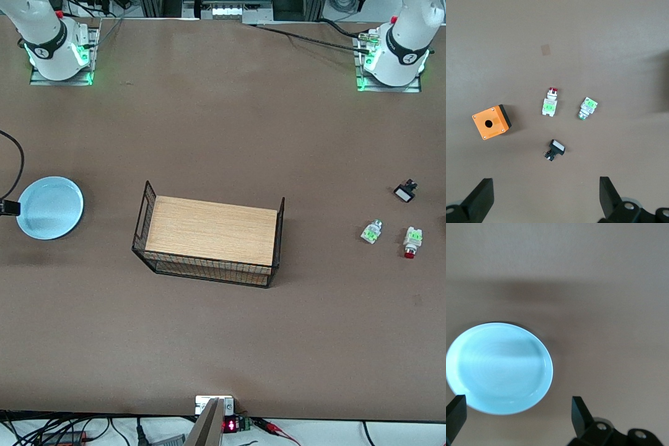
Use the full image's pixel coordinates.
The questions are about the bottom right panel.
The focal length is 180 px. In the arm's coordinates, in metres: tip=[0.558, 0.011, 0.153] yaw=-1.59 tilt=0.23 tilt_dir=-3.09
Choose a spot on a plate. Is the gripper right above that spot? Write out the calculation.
Plate: at (499, 374)
Where the gripper would land: (523, 340)
Offset right in the image ~ -0.047 m
Offset up in the image ~ -0.066 m
Image right, in the arm's axes = (cos(yaw), sin(yaw)) = (cos(-1.59), sin(-1.59)) = (-0.019, -1.000)
Image up, in the arm's axes = (-sin(yaw), cos(yaw)) = (1.000, -0.019)
Move = offset right * image right + offset up * image up = -0.047 * (-0.019, -1.000) + (-0.066) * (1.000, -0.019) = (-0.065, 0.048) m
Target = tip + move = (0.558, 0.011) + (-0.065, 0.048) = (0.493, 0.059) m
Distance to move = sqrt((-0.065)**2 + 0.048**2) = 0.081 m
Lined up (within 0.02 m)? 0.081 >= 0.02, so no
